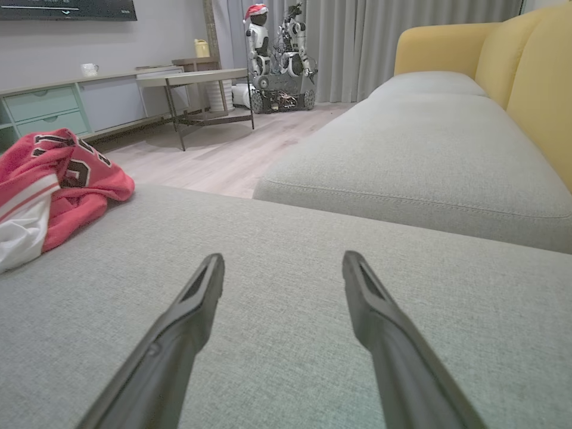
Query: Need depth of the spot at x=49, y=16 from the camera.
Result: Somewhere near 192.4 centimeters.
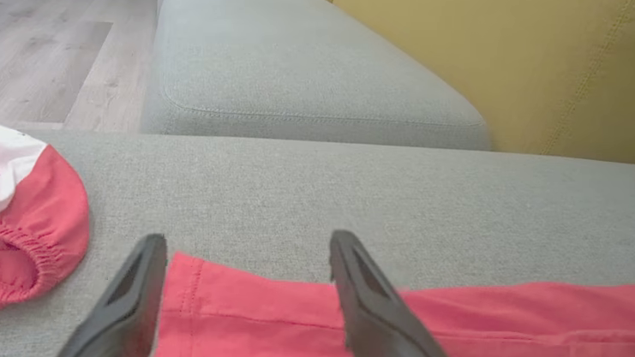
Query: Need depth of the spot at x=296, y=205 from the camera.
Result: Somewhere near 33.4 centimeters.
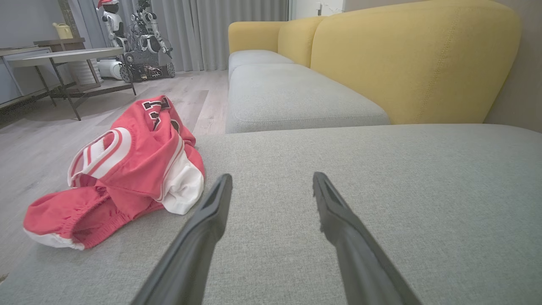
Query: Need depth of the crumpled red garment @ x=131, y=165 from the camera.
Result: Somewhere near 21.9 centimeters.
